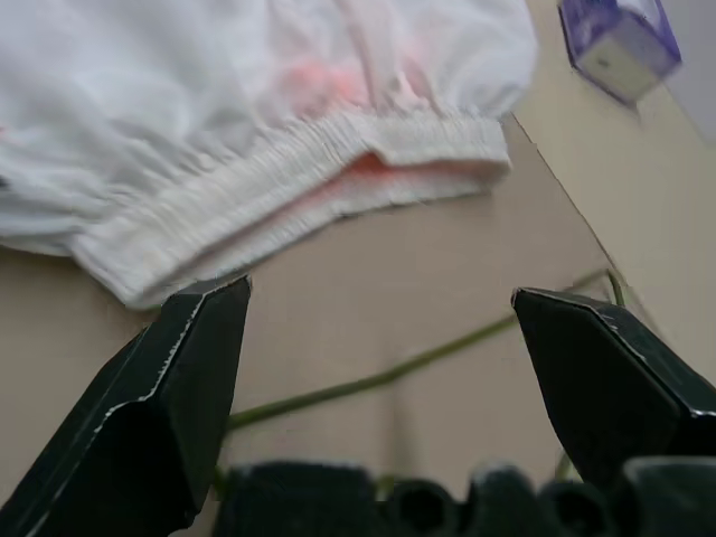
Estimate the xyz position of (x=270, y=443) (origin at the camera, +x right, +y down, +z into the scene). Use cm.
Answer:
(-2.8, 6.0, 15.1)

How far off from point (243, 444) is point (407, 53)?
0.24 metres

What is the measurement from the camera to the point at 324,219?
0.20m

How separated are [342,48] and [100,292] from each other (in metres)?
0.18

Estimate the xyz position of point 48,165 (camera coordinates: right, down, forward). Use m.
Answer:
(-0.094, -0.032, 0.136)

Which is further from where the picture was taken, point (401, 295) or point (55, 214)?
point (401, 295)

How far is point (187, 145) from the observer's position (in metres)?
0.17

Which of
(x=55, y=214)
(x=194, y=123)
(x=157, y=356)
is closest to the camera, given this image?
(x=157, y=356)

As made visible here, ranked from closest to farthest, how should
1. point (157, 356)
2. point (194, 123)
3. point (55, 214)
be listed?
point (157, 356)
point (55, 214)
point (194, 123)

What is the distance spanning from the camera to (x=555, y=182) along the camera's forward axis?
32.5 centimetres

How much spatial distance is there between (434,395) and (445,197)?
0.374 feet

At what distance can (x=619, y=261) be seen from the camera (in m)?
0.32

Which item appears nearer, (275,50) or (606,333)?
(606,333)

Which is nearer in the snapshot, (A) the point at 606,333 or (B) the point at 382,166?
(A) the point at 606,333

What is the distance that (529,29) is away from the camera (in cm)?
29.8

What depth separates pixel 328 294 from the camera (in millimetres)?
188

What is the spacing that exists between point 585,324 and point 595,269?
25.9 cm

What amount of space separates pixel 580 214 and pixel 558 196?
0.90 inches

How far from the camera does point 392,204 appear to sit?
0.22 meters

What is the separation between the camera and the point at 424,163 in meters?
0.23

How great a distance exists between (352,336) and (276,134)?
9.4 centimetres

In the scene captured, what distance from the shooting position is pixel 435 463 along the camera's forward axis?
177mm

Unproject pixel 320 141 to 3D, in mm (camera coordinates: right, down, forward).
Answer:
(-15, -57, 201)
